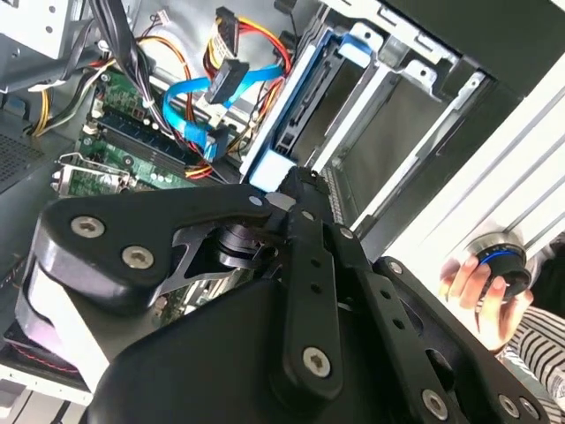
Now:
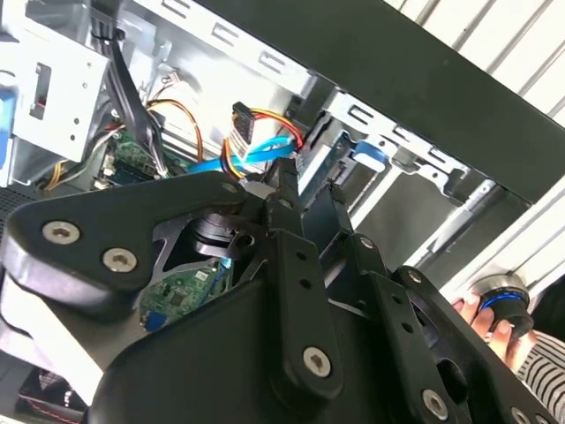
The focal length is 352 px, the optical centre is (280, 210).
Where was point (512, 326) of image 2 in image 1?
[507, 285]
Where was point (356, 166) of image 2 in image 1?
[341, 65]
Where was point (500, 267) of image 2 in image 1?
[497, 224]
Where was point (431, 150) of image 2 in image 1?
[417, 37]
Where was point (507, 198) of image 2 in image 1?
[497, 90]
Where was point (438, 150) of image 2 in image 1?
[425, 36]
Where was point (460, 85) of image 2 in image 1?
out of view
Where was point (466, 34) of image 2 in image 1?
out of view
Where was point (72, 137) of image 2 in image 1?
[49, 29]
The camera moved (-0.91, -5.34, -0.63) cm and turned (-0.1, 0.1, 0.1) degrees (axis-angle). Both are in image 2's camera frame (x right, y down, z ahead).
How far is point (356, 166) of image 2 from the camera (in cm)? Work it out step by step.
Match in image 1: (341, 65)
Lens distortion: small
With the camera's turn undone = (341, 65) rotated by (0.1, -0.1, -0.1) degrees = (340, 64)
Parallax in y = 64 - 166 = -102 px
Pixels from centre = 64 - 210 = -146 px
Depth = (focal length × move down - pixels from centre × move ahead) / parallax = (352 × (-5.34) - (-146) × (-0.63)) / (-102) = (-1879.68 - 91.98) / (-102) = -1971.66 / (-102) = 19.3 cm
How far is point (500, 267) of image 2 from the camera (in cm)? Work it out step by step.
Match in image 1: (497, 224)
Lens distortion: small
With the camera's turn undone = (497, 224) rotated by (0.1, -0.1, -0.1) degrees = (496, 223)
Parallax in y = 223 - 267 = -44 px
Pixels from centre = 223 - 210 = 13 px
Depth = (focal length × move down - pixels from centre × move ahead) / parallax = (352 × (-5.34) - 13 × (-0.63)) / (-44) = (-1879.68 - (-8.19)) / (-44) = -1871.49 / (-44) = 42.5 cm
